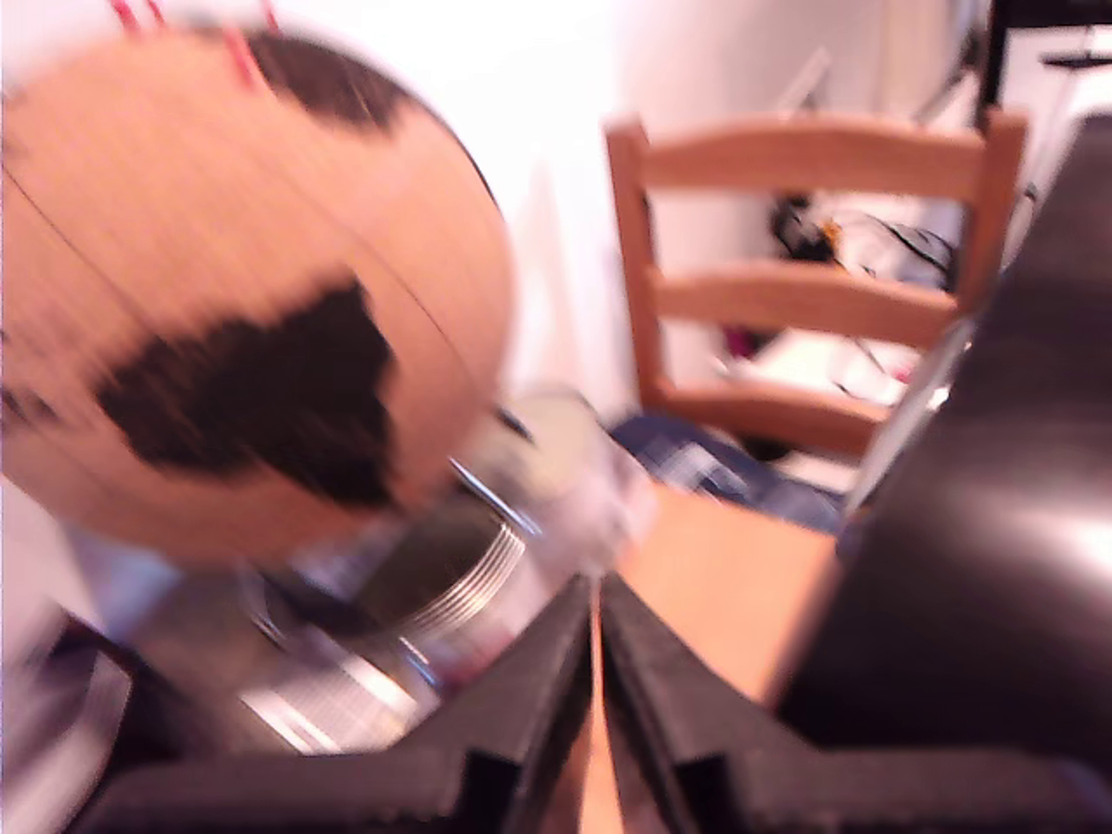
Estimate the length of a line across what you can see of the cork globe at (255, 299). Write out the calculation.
Physical size ≈ 20.2 cm
Edge pixels: (254, 560), (258, 34)
Apparent size = √((258 − 254)² + (560 − 34)²) = 526 px
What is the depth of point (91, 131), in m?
0.26
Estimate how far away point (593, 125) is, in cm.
78.0
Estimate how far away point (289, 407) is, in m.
0.28
